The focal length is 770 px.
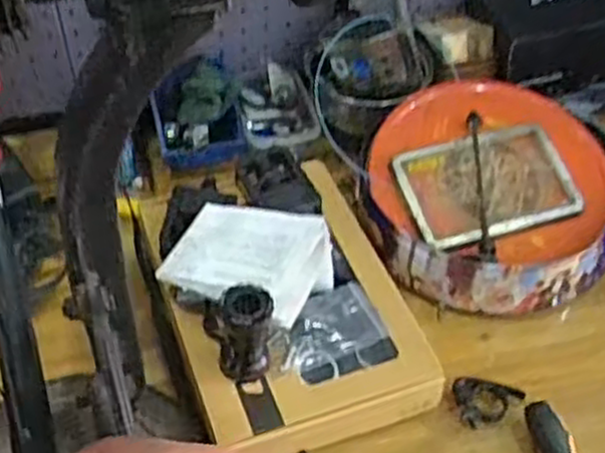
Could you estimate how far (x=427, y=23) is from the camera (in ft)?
3.42

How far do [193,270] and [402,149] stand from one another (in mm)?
286

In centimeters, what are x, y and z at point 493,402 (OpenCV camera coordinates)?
(18.7, 17.3, 76.4)

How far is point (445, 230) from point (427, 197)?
4.1 cm

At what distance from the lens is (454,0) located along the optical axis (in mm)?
1050

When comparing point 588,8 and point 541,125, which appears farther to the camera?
point 588,8

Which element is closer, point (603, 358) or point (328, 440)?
point (328, 440)

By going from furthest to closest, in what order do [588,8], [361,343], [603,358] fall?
1. [588,8]
2. [603,358]
3. [361,343]

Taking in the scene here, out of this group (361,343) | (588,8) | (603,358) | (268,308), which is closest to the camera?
(268,308)

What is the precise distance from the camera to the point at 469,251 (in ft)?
2.74

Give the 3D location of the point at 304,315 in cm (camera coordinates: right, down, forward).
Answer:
(0.2, 8.7, 75.9)

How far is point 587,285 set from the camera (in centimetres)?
87.2

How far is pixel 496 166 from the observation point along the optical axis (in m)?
0.88

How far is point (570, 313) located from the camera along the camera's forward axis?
2.895 ft

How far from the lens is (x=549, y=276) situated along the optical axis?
0.81 m

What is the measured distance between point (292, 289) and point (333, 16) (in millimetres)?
439

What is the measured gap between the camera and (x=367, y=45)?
94.5 cm

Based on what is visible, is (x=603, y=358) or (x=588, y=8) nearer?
(x=603, y=358)

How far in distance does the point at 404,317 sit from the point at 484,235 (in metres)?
0.14

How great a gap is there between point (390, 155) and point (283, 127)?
20.1 centimetres

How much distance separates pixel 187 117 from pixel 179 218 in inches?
8.21

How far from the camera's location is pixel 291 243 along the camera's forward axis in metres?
0.73

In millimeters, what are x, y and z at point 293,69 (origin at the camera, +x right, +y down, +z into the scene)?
(-12, -206, 1017)
